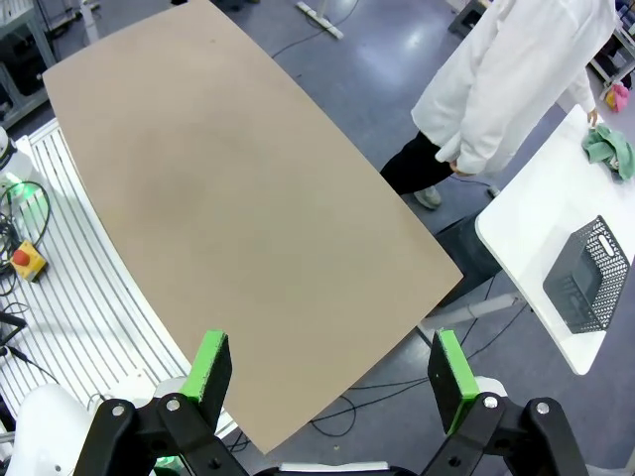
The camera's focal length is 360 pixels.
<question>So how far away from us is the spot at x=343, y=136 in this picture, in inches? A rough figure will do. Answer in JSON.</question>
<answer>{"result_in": 35}</answer>
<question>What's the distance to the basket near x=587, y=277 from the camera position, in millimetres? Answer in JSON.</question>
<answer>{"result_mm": 920}</answer>
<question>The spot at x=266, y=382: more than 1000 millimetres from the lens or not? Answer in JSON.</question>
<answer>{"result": false}</answer>
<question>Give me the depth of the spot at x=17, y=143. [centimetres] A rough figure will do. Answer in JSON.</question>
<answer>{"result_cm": 81}</answer>
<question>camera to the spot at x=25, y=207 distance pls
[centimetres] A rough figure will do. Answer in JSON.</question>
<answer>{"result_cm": 77}</answer>
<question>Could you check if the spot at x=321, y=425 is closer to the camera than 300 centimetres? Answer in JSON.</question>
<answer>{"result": true}</answer>
